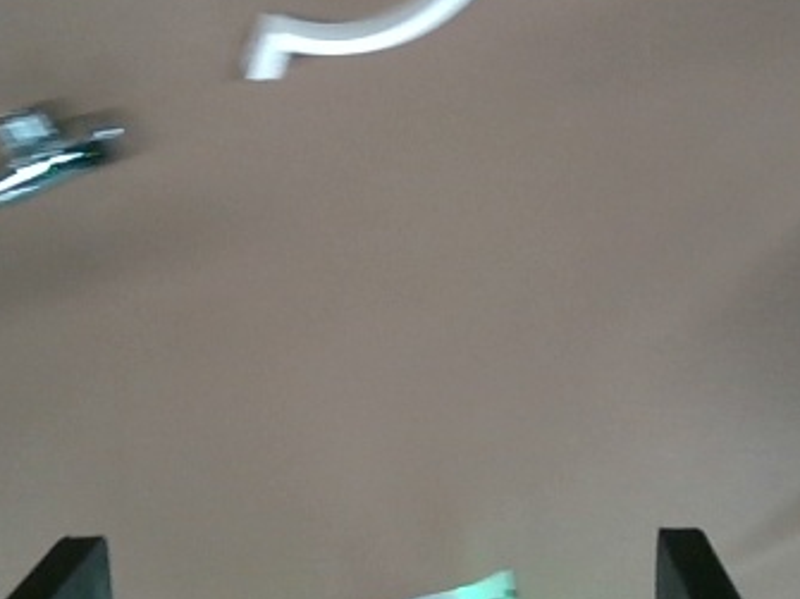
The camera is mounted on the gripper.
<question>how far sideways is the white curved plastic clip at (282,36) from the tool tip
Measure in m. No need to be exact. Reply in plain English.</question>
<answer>Taken left-right from the claw, the white curved plastic clip at (282,36) is located 0.06 meters left.</answer>
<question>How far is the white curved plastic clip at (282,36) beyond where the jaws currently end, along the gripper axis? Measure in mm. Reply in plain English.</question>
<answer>The axial distance from the jaws to the white curved plastic clip at (282,36) is 266 millimeters.</answer>
